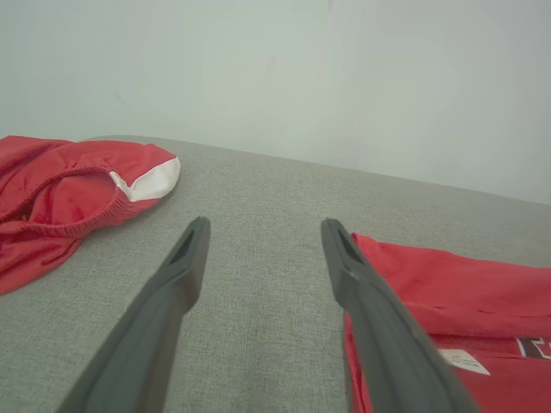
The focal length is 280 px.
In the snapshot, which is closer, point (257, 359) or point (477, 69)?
point (257, 359)

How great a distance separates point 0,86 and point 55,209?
61.9 cm

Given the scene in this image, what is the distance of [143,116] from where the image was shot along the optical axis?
0.607 metres

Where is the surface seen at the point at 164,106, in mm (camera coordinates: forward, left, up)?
(597, 242, 219)

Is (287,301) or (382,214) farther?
(382,214)

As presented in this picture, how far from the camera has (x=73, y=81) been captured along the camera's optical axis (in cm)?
56.8

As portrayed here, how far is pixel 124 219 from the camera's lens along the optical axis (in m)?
0.239

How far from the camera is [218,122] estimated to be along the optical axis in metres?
0.615

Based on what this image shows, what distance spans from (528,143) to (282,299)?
73.9 centimetres

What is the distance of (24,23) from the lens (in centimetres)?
51.3

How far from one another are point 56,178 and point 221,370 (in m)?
0.220

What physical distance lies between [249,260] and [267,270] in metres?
0.018

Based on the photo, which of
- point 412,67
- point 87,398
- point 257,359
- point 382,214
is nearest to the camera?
point 87,398

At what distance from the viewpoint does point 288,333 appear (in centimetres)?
19.8

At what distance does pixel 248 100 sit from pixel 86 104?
36.3cm

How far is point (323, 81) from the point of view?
580 mm

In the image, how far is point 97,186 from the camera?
23.5 centimetres

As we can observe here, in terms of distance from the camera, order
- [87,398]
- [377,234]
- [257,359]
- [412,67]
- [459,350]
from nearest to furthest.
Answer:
1. [87,398]
2. [257,359]
3. [459,350]
4. [377,234]
5. [412,67]

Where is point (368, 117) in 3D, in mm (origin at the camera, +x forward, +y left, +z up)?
(617, -197, 190)

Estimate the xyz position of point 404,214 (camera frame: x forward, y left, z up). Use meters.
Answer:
(0.356, -0.160, -0.011)

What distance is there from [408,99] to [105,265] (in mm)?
626

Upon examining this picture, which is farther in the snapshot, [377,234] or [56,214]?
[377,234]

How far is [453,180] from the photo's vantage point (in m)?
0.690
